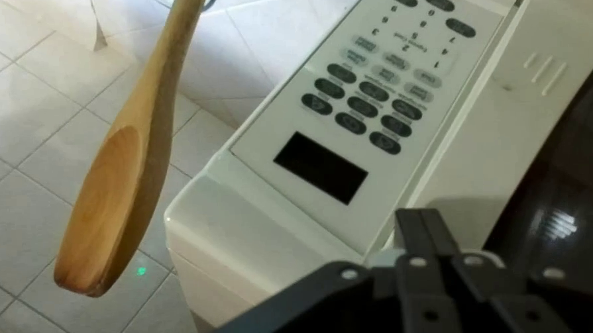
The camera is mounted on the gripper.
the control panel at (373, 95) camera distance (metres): 0.23
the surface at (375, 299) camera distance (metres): 0.12
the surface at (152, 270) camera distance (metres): 0.54
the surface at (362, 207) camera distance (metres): 0.20
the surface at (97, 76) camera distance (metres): 0.67
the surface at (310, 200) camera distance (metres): 0.20
